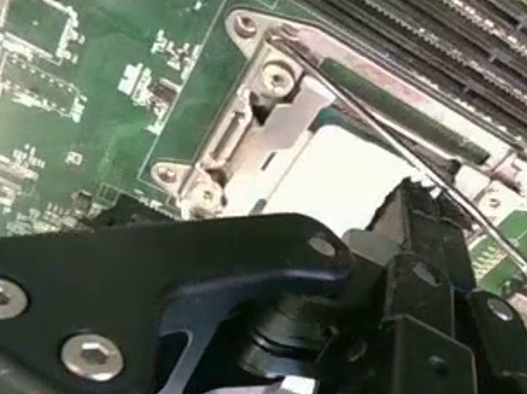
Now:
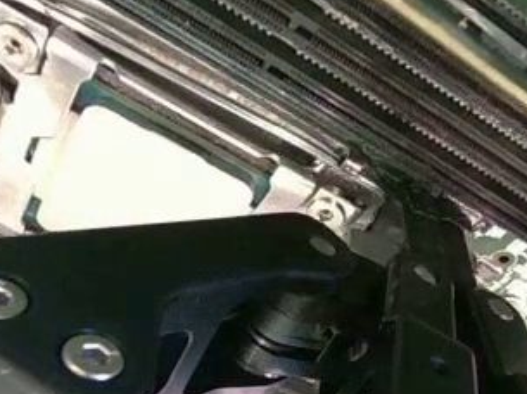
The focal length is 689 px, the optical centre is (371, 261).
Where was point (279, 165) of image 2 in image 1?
[462, 164]
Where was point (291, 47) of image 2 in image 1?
[482, 74]
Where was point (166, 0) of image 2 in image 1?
[398, 43]
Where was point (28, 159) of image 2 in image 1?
[263, 169]
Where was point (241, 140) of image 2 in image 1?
[436, 146]
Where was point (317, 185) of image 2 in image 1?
[490, 180]
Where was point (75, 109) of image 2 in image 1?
[311, 129]
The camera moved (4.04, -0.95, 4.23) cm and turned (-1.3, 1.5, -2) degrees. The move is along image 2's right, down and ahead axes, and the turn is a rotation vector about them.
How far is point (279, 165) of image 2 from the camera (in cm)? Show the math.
Same point in image 1: (462, 164)
Lens distortion: small
Without the rotation = (462, 164) rotated by (1.3, -1.5, 2) degrees = (448, 151)
Disparity in x = 448 − 279 = 169 px
Pixels from centre = 448 − 371 = 77 px
Depth = (focal length × move right − pixels from centre × move ahead) ÷ disparity = (689 × 4.04 − 77 × 4.23) ÷ 169 = (2783.56 − 325.71) ÷ 169 = 2457.85 ÷ 169 = 14.5 cm
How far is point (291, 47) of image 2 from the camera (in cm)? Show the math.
Same point in image 1: (482, 74)
Lens distortion: small
Without the rotation = (482, 74) rotated by (1.3, -1.5, 2) degrees = (471, 62)
Disparity in x = 471 − 291 = 180 px
Pixels from centre = 471 − 371 = 100 px
Depth = (focal length × move right − pixels from centre × move ahead) ÷ disparity = (689 × 4.04 − 100 × 4.23) ÷ 180 = (2783.56 − 423) ÷ 180 = 2360.56 ÷ 180 = 13.1 cm
